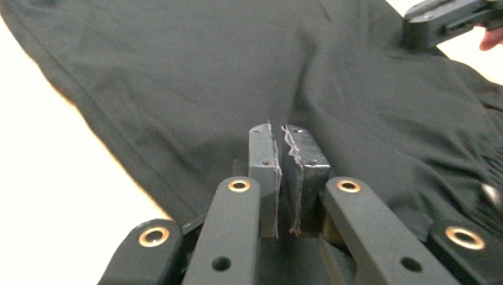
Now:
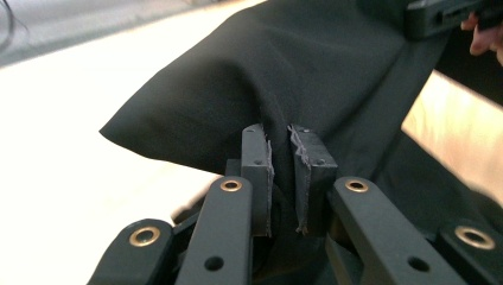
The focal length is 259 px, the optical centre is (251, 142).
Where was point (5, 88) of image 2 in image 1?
out of view
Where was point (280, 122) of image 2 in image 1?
moved
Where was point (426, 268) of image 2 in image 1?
on the gripper
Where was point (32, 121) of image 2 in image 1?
out of view
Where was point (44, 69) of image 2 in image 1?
out of view
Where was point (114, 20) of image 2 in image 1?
out of view
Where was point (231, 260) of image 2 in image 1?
on the gripper
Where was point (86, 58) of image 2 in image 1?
out of view
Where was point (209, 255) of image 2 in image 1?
on the gripper
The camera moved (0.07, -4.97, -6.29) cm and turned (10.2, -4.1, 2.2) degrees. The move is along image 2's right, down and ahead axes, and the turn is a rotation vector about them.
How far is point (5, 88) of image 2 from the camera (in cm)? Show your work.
Match in image 1: out of view, so can't triangulate
Depth ≈ 25.3 cm
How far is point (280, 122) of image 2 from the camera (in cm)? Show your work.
Match in image 1: it moved, so can't triangulate
Depth ≈ 11.2 cm
